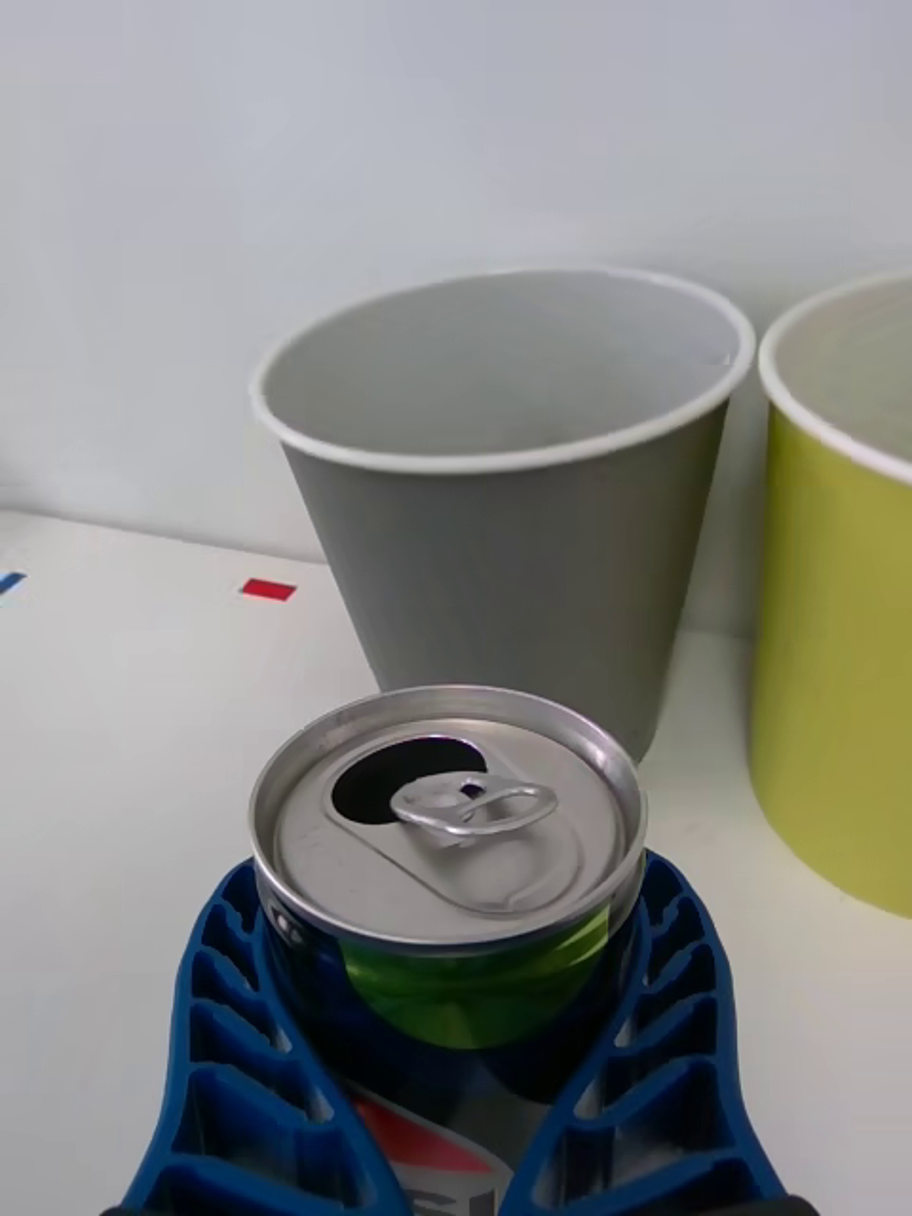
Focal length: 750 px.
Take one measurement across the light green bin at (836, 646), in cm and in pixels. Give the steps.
Physical span ~ 26.5 cm
Edges: (830, 291), (830, 880)
Span in the image = 880 - 291 = 589 px
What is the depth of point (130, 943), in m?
0.371
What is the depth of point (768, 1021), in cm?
31.1
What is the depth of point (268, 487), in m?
0.584
